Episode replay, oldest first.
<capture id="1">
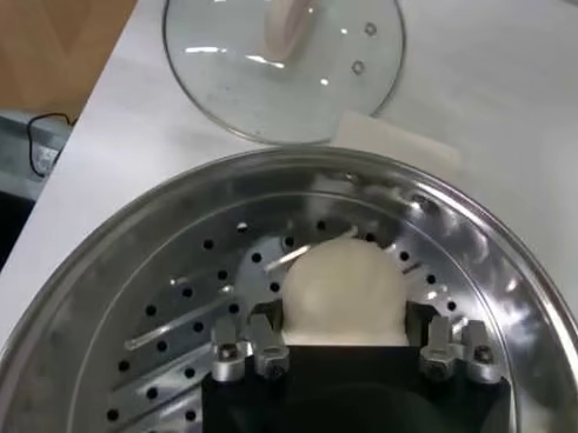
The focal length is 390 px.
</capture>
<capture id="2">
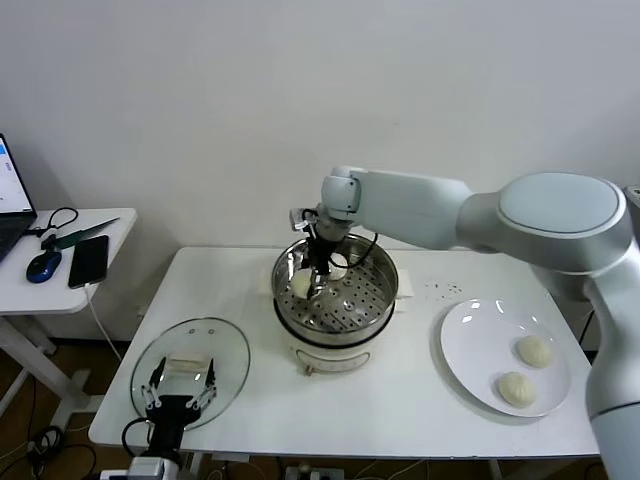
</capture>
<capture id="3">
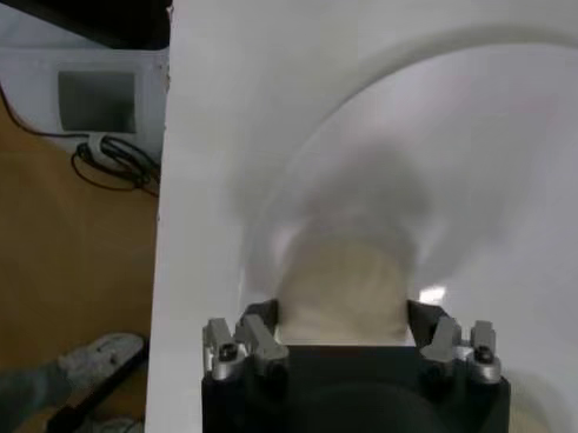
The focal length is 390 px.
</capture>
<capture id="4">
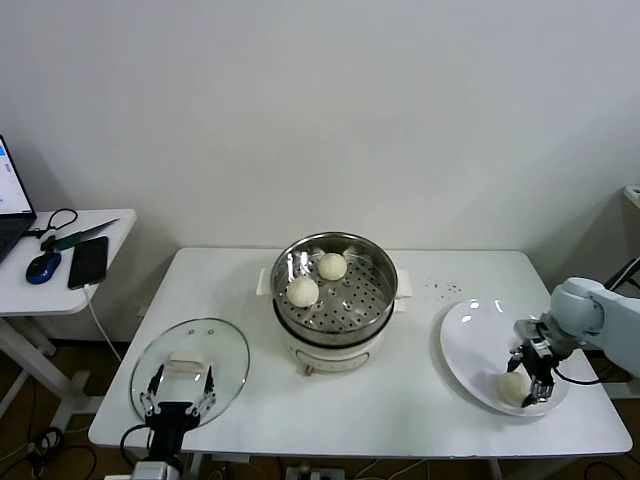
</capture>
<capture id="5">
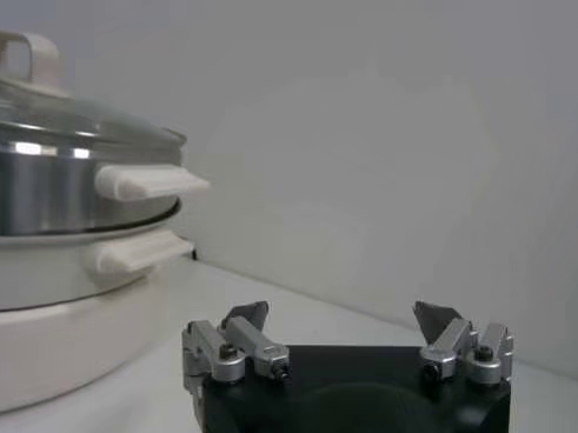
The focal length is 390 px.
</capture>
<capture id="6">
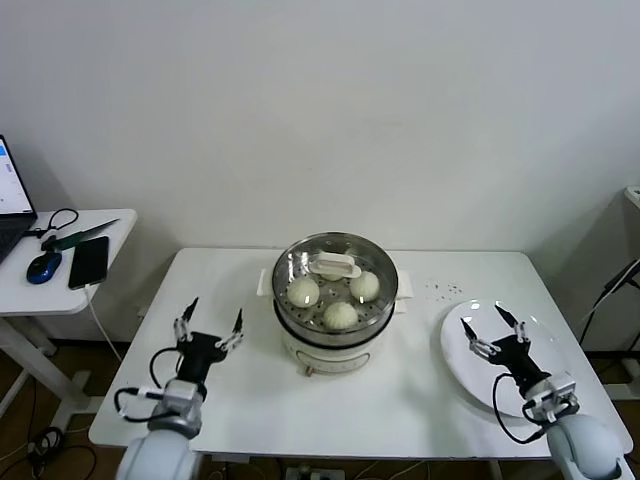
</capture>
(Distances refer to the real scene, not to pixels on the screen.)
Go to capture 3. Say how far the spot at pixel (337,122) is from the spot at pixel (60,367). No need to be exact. 105 centimetres.
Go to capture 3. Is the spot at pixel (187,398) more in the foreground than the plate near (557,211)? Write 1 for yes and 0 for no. 0
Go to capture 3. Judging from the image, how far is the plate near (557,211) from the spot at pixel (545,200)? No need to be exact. 1 centimetre.
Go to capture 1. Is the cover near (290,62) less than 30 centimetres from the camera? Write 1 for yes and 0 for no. 0
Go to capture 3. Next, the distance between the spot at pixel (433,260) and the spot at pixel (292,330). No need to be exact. 10 centimetres.
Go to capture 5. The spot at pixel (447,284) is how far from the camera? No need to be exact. 52 centimetres.
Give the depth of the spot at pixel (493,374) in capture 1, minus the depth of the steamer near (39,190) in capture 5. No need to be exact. -14 centimetres.
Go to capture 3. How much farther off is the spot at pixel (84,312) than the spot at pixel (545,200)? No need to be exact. 85 centimetres.
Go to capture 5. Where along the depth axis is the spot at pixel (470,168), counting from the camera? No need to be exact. 49 centimetres.
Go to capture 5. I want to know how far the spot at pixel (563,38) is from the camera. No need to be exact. 42 centimetres.
